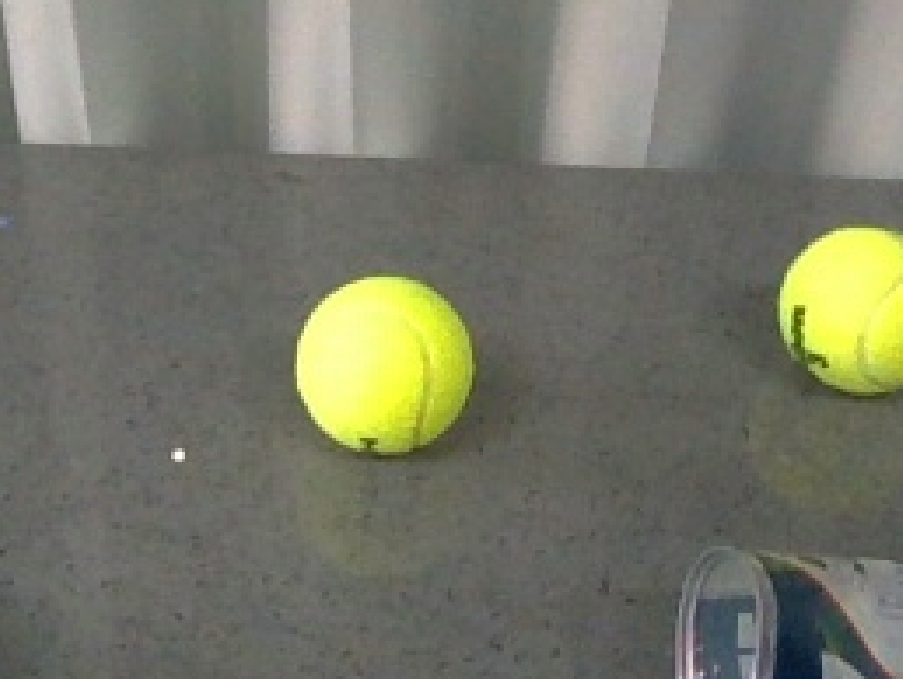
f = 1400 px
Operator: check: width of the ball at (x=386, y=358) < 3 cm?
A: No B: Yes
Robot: A
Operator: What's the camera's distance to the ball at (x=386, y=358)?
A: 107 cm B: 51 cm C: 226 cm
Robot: B
